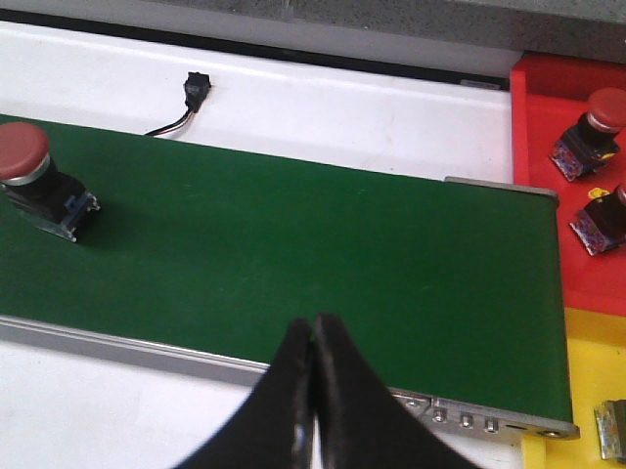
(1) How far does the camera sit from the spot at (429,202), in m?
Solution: Approximately 0.330 m.
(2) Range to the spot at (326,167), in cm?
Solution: Estimated at 34.5 cm.
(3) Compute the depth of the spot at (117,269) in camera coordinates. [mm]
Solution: 304 mm, roughly.
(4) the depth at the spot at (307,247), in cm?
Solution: The camera is 31.3 cm from the spot at (307,247).
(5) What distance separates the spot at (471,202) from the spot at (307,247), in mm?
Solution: 117 mm or so.
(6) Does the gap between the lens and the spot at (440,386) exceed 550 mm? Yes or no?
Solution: no
